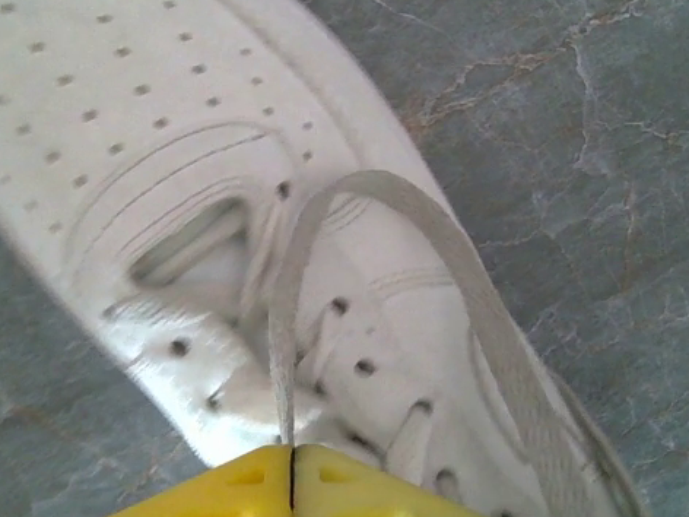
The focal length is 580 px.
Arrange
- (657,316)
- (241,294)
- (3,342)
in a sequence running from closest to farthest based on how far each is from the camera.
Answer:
(241,294) → (3,342) → (657,316)

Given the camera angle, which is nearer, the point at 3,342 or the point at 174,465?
the point at 3,342

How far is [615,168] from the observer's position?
0.667ft

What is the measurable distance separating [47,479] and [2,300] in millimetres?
66

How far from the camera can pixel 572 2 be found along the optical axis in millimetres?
185

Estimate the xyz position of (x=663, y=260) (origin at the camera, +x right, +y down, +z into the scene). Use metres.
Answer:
(0.115, 0.001, 0.217)

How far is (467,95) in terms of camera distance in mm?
185

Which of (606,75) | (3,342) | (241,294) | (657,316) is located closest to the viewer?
(241,294)

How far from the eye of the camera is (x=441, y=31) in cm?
17.8

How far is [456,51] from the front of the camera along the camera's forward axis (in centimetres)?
18.1

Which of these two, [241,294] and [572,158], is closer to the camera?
[241,294]

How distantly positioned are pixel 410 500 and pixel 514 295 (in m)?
0.15

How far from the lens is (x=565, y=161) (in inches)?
7.82

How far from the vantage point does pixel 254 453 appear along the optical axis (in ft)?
0.28

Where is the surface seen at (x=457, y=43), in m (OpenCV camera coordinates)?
(0.035, -0.066, 0.180)

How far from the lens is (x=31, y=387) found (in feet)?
0.58

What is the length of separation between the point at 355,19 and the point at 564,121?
3.03 inches

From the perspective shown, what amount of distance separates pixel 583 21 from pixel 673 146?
5.6 cm

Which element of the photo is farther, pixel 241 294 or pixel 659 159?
pixel 659 159

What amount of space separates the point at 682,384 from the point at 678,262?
0.05 m

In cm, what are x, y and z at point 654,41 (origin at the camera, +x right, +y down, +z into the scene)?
(10.0, -7.0, 19.4)

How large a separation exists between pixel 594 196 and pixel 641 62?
4.5 cm

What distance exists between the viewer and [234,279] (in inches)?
4.35
